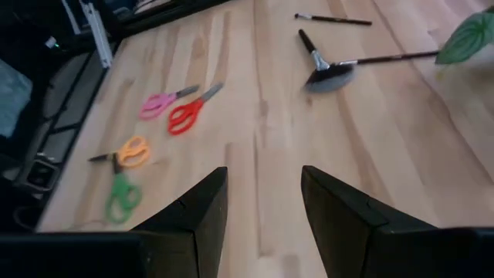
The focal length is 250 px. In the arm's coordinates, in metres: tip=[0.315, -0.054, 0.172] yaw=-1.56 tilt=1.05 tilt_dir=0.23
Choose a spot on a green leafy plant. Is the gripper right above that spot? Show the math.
Green leafy plant: pixel (472, 35)
Spot straight below the gripper: (322, 261)
Offset right in the picture ≈ 0.181 m
Offset up in the picture ≈ 0.170 m
Picture right, in the arm's axes = (cos(yaw), sin(yaw)) = (cos(-1.56), sin(-1.56)) = (0.011, -1.000)
Picture up, in the arm's axes = (-sin(yaw), cos(yaw)) = (1.000, 0.011)
Move = offset right · picture right + offset up · picture up = 0.181 · (0.011, -1.000) + 0.170 · (1.000, 0.011) = (0.172, -0.179) m
New position = tip + move = (0.315, -0.054) + (0.172, -0.179) = (0.487, -0.233) m
Length of the move = √(0.172² + (-0.179)²) = 0.248 m
Lined up (within 0.02 m)? 0.248 ≥ 0.02, so no
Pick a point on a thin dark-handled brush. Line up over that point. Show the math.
Thin dark-handled brush: pixel (299, 15)
Spot straight below the gripper: (322, 261)
Offset right in the picture ≈ 0.035 m, after correcting for the viewing angle (in raw pixels, the point is left of the landing spot)
Offset up in the picture ≈ 0.417 m
Picture right, in the arm's axes = (cos(yaw), sin(yaw)) = (cos(-1.56), sin(-1.56)) = (0.011, -1.000)
Picture up, in the arm's axes = (-sin(yaw), cos(yaw)) = (1.000, 0.011)
Move = offset right · picture right + offset up · picture up = 0.035 · (0.011, -1.000) + 0.417 · (1.000, 0.011) = (0.417, -0.030) m
New position = tip + move = (0.315, -0.054) + (0.417, -0.030) = (0.732, -0.084) m
Length of the move = √(0.417² + (-0.030)²) = 0.418 m
Lined up already (within 0.02 m)? 0.418 ≥ 0.02, so no
